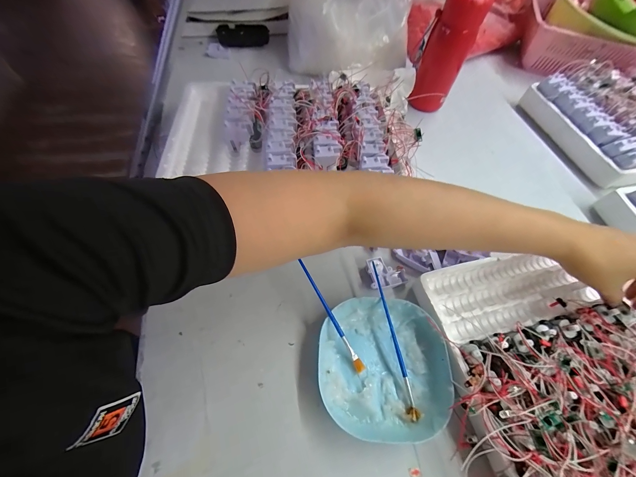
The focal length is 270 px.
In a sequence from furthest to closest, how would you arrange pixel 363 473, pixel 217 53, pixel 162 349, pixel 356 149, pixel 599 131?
pixel 217 53 → pixel 599 131 → pixel 356 149 → pixel 162 349 → pixel 363 473

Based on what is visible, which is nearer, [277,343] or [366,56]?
[277,343]

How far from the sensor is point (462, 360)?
0.273 m

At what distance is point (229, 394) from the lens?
10.71 inches

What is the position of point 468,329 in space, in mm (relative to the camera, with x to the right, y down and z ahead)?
(175, 106, 311)

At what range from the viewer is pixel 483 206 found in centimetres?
23.8

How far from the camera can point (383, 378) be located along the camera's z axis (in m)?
0.285

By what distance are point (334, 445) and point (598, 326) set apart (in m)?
0.304

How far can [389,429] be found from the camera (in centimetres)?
26.1

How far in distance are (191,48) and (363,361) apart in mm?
728

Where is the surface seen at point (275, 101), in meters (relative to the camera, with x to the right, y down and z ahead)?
(-0.067, -0.217, 0.423)

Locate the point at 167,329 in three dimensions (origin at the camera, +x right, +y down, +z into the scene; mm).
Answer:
(-167, 101, 297)

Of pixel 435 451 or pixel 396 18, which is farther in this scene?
pixel 396 18

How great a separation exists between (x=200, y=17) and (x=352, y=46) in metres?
0.356

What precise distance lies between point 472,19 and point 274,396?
59.0cm

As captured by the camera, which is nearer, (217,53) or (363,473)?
(363,473)

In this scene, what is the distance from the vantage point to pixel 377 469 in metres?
0.248

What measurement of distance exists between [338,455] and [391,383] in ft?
0.274

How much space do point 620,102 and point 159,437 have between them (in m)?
0.837

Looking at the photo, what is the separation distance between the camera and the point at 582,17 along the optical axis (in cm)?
56.7

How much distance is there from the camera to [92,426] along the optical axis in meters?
0.171

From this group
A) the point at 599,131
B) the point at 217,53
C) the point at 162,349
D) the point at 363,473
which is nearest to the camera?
the point at 363,473

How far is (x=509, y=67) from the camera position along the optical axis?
65.0cm
